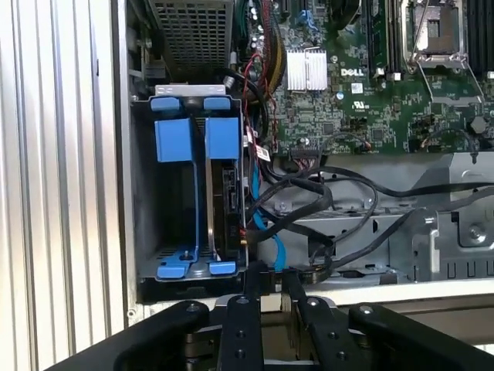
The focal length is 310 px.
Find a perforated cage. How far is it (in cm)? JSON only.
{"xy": [196, 27], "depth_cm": 21.9}
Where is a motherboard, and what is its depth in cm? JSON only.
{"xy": [384, 100], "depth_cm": 35.0}
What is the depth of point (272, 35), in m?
0.26
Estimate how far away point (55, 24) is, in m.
0.34
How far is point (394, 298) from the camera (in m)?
0.19
